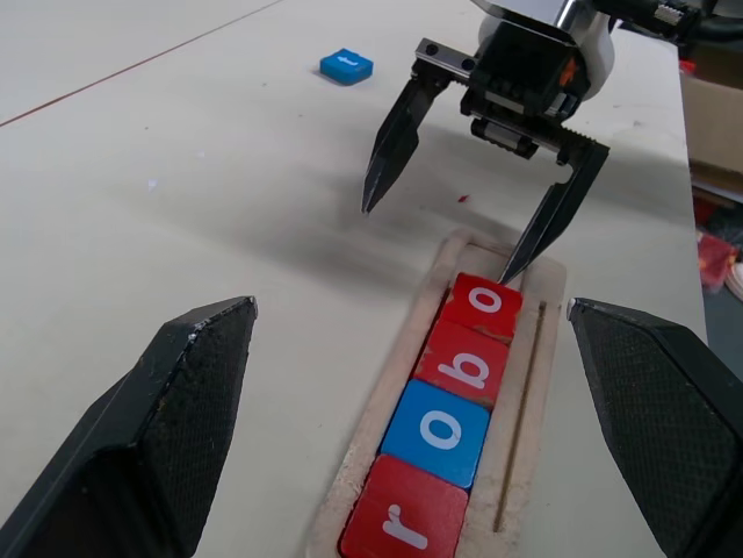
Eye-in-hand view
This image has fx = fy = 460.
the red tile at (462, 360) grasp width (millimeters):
31
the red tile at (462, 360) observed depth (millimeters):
180
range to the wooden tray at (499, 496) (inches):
5.9
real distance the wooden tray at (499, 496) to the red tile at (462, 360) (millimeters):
51
